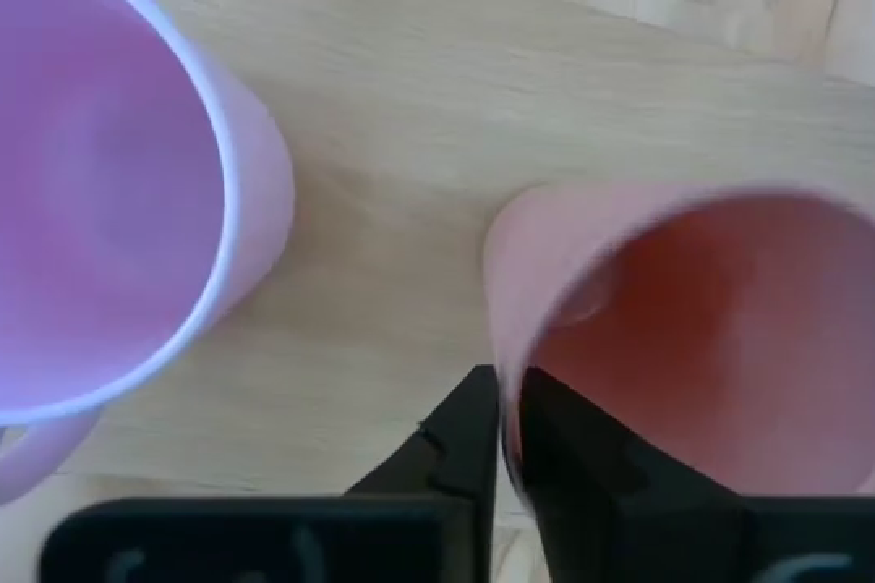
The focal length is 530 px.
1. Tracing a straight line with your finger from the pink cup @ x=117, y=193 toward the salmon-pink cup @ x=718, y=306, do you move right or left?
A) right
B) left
A) right
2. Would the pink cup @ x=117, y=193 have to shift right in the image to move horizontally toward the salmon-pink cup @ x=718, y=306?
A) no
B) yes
B) yes
